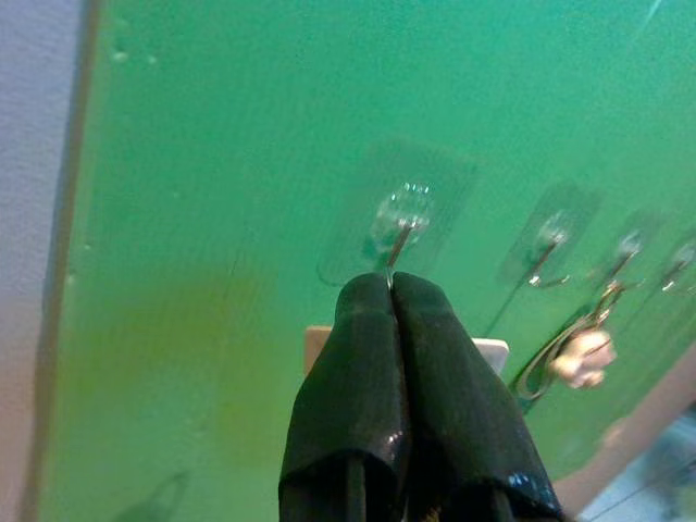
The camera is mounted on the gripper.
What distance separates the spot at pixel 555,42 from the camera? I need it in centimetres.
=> The spot at pixel 555,42 sits about 13.6cm away.
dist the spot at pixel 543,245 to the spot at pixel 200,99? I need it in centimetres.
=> About 15.3cm.
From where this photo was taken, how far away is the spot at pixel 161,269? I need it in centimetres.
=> Looks like 12.2cm.
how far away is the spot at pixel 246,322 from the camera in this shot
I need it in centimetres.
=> Looks like 14.4cm.
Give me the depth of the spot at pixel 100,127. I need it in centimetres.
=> I'd estimate 9.8cm.
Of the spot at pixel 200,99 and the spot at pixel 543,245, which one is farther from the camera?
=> That's the spot at pixel 543,245.
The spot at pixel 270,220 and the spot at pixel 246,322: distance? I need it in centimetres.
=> approx 3.7cm
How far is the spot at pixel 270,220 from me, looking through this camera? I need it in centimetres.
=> About 12.7cm from the camera.
